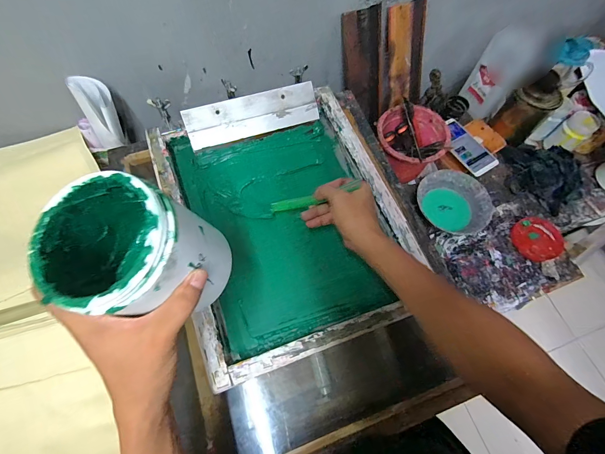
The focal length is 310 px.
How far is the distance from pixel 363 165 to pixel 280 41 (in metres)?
0.343

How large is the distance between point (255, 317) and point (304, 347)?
0.094 m

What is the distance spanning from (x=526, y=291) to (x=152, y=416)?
28.31 inches

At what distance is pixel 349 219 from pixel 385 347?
273mm

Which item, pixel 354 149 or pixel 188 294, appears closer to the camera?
pixel 188 294

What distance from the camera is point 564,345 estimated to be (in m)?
1.436

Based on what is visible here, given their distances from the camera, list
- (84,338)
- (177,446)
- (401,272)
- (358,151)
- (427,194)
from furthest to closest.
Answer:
(427,194), (358,151), (401,272), (177,446), (84,338)

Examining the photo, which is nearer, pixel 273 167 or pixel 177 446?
pixel 177 446

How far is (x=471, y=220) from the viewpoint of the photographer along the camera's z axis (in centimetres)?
70.7

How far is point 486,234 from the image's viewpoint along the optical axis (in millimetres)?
707

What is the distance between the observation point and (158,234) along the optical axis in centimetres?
20.8

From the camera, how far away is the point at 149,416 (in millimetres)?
245

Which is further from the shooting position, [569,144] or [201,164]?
[569,144]

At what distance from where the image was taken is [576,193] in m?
0.744

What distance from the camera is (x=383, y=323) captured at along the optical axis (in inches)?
17.44

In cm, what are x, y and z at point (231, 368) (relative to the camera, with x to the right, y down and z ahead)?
(-9.4, 18.6, 40.9)

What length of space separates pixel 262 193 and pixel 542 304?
1560mm

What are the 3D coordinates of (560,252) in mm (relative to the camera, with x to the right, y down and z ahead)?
(570, 57, 684)

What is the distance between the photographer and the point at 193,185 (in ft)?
1.831

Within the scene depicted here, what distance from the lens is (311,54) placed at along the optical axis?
70.2 cm

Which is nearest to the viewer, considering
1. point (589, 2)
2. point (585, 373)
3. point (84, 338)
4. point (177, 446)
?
point (84, 338)

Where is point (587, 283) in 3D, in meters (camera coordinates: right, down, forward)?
(1.310, 0.261, 1.422)

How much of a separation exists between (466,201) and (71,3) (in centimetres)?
90.6
